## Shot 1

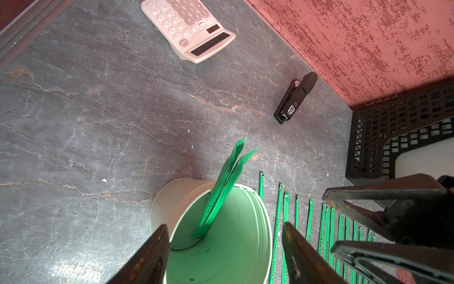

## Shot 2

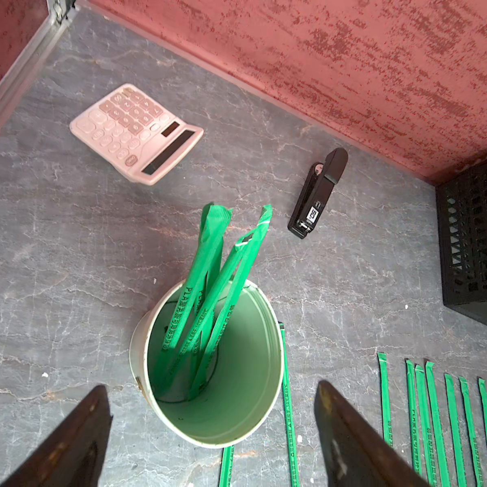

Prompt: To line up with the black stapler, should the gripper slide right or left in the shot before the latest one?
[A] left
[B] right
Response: B

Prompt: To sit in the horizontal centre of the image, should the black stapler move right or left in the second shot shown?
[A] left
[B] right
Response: A

